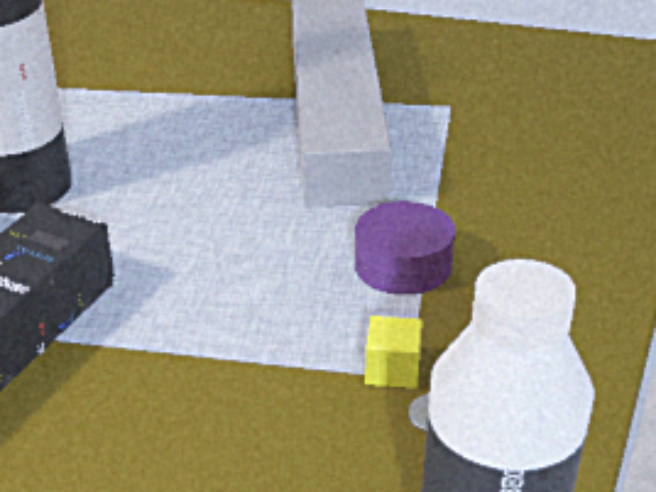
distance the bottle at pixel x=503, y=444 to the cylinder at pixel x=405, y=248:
8.4 inches
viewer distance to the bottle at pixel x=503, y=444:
14.7 inches
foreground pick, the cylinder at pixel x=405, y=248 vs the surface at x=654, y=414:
the cylinder at pixel x=405, y=248
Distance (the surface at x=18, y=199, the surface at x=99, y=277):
3.9 inches
